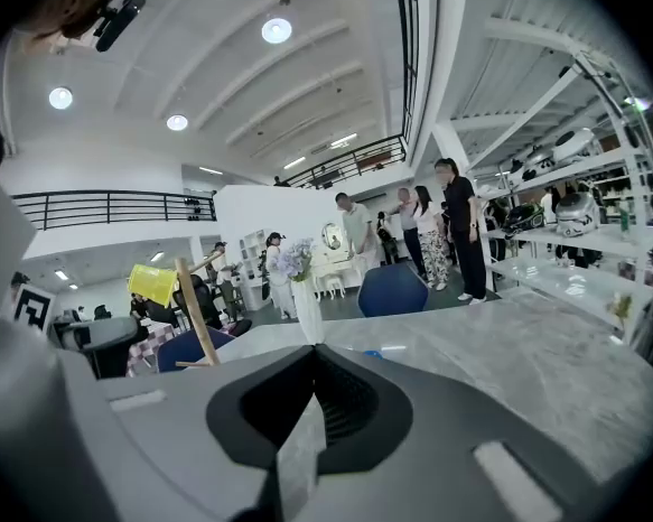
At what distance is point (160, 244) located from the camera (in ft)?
11.528

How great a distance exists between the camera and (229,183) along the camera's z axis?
5850 millimetres

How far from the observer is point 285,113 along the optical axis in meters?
4.655

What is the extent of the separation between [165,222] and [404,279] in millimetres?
5038

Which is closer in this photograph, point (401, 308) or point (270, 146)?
point (401, 308)

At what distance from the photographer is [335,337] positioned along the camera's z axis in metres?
0.530

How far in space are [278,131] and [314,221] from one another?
184.98 inches

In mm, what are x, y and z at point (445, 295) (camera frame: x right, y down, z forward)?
(1658, 470, 2095)

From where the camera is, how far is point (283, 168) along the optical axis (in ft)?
25.506

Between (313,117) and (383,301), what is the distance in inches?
273.57

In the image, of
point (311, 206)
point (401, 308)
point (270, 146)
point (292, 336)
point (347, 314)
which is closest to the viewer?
point (292, 336)

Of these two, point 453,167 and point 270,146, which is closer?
point 453,167

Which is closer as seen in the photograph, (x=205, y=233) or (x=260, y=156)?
(x=205, y=233)

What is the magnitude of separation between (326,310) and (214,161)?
617.4 centimetres

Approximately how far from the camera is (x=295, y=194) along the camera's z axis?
370.6cm

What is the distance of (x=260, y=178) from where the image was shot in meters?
6.791

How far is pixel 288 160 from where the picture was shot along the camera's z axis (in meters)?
7.409

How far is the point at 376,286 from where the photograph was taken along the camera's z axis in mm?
1095

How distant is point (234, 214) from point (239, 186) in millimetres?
790

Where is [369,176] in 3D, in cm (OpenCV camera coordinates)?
(117.8, -230.8, 432.8)

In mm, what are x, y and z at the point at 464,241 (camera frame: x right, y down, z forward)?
(1495, -213, 1569)

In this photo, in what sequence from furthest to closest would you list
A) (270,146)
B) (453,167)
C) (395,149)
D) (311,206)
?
(270,146) > (395,149) > (311,206) > (453,167)

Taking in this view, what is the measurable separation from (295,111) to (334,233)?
15.927ft
